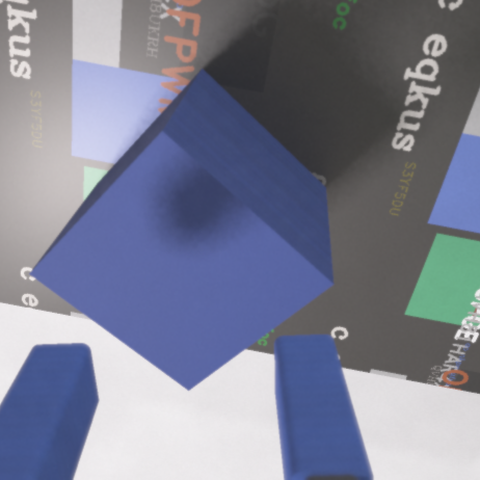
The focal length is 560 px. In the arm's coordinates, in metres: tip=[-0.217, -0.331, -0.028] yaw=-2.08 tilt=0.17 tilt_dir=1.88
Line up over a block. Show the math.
Block: at (195, 238)
Going straight down, the gripper lands at: (209, 275)
Error right in the image ≈ -0.002 m
Error up in the image ≈ 0.009 m
Image right, in the arm's axes = (cos(yaw), sin(yaw)) = (cos(-2.08), sin(-2.08)) = (-0.487, -0.873)
Image up, in the arm's axes = (-sin(yaw), cos(yaw)) = (0.873, -0.487)
Move = error right × image right + error up × image up = -0.002 × (-0.487, -0.873) + 0.009 × (0.873, -0.487) = (0.009, -0.003) m
Target = tip + move = (-0.217, -0.331) + (0.009, -0.003) = (-0.208, -0.334) m
Length of the move = √(0.009² + (-0.003)²) = 0.009 m
Lined up before moving (within 0.02 m)? 0.009 < 0.02, so yes
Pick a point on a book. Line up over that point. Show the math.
Book: at (384, 95)
Going straight down, the gripper lands at: (209, 275)
Error right in the image ≈ 0.040 m
Error up in the image ≈ 0.025 m
Image right, in the arm's axes = (cos(yaw), sin(yaw)) = (cos(-2.08), sin(-2.08)) = (-0.487, -0.873)
Image up, in the arm's axes = (-sin(yaw), cos(yaw)) = (0.873, -0.487)
Move = error right × image right + error up × image up = 0.040 × (-0.487, -0.873) + 0.025 × (0.873, -0.487) = (0.002, -0.047) m
Target = tip + move = (-0.217, -0.331) + (0.002, -0.047) = (-0.215, -0.378) m
Length of the move = √(0.002² + (-0.047)²) = 0.047 m
Lined up before moving (within 0.02 m)? 0.047 ≥ 0.02, so no
